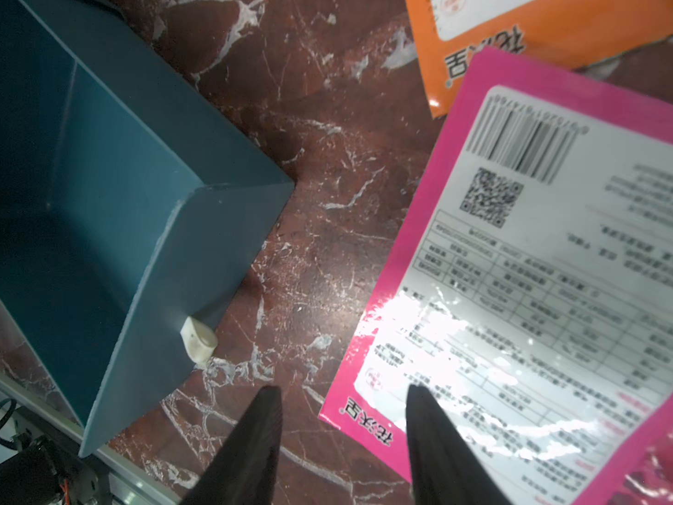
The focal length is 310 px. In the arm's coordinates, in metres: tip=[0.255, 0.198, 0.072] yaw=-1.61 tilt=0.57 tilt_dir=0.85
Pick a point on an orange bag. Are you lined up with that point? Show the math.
Orange bag: at (529, 24)
Spot straight below the gripper: (395, 330)
Gap right in the image ~ 0.046 m
Gap up in the image ~ 0.114 m
Image right, in the arm's axes = (cos(yaw), sin(yaw)) = (cos(-1.61), sin(-1.61)) = (-0.039, -0.999)
Image up, in the arm's axes = (-sin(yaw), cos(yaw)) = (0.999, -0.039)
Move = gap right * image right + gap up * image up = 0.046 * (-0.039, -0.999) + 0.114 * (0.999, -0.039) = (0.112, -0.050) m
New position = tip + move = (0.255, 0.198) + (0.112, -0.050) = (0.367, 0.148) m
Length of the move = sqrt(0.112**2 + (-0.050)**2) = 0.123 m
Lined up (within 0.02 m)? 0.123 >= 0.02, so no
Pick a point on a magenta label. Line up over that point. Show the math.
Magenta label: at (577, 263)
Spot straight below the gripper: (395, 330)
Gap right in the image ~ 0.065 m
Gap up in the image ~ 0.037 m
Image right, in the arm's axes = (cos(yaw), sin(yaw)) = (cos(-1.61), sin(-1.61)) = (-0.039, -0.999)
Image up, in the arm's axes = (-sin(yaw), cos(yaw)) = (0.999, -0.039)
Move = gap right * image right + gap up * image up = 0.065 * (-0.039, -0.999) + 0.037 * (0.999, -0.039) = (0.034, -0.066) m
New position = tip + move = (0.255, 0.198) + (0.034, -0.066) = (0.289, 0.132) m
Length of the move = sqrt(0.034**2 + (-0.066)**2) = 0.074 m
Lined up before moving (within 0.02 m)? 0.074 >= 0.02, so no
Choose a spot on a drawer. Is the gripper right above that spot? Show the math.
Drawer: at (74, 192)
Spot straight below the gripper: (395, 330)
Gap right in the image ~ -0.278 m
Gap up in the image ~ 0.055 m
Image right, in the arm's axes = (cos(yaw), sin(yaw)) = (cos(-1.61), sin(-1.61)) = (-0.039, -0.999)
Image up, in the arm's axes = (-sin(yaw), cos(yaw)) = (0.999, -0.039)
Move = gap right * image right + gap up * image up = -0.278 * (-0.039, -0.999) + 0.055 * (0.999, -0.039) = (0.066, 0.276) m
New position = tip + move = (0.255, 0.198) + (0.066, 0.276) = (0.321, 0.474) m
Length of the move = sqrt(0.066**2 + 0.276**2) = 0.284 m
Lined up (within 0.02 m)? 0.284 >= 0.02, so no
